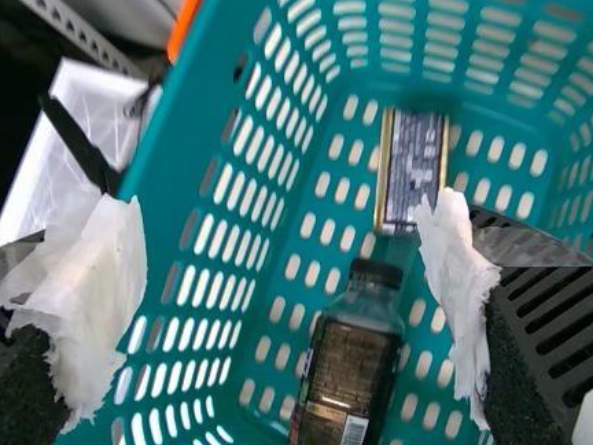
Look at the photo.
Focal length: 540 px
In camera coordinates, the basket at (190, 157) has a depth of 29.6 cm.
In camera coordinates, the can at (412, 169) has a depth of 38.9 cm.
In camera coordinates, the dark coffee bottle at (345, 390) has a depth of 35.9 cm.
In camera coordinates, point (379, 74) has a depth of 43.4 cm.
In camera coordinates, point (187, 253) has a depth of 32.2 cm.
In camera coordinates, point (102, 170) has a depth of 57.5 cm.
